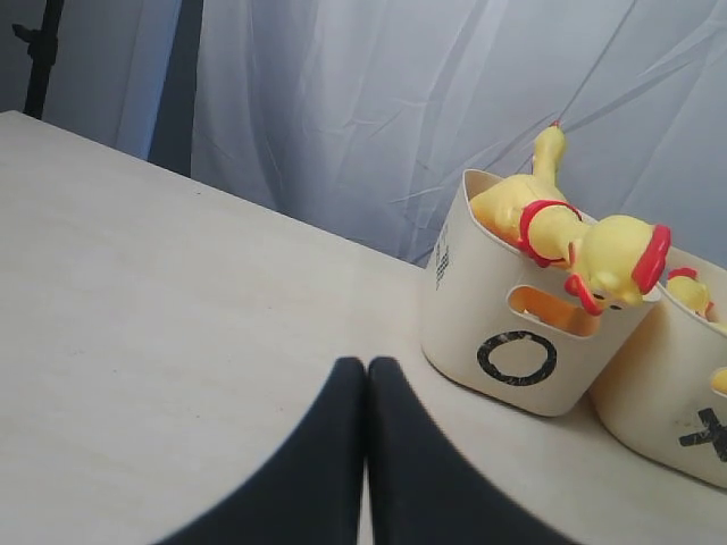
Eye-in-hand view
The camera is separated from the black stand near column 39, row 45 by 73.4 cm.
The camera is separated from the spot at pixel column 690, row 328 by 47.6 cm.
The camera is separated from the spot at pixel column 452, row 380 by 51.1 cm.
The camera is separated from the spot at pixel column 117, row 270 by 48.1 cm.
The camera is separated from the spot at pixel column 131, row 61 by 101.6 cm.
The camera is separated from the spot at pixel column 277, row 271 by 57.5 cm.
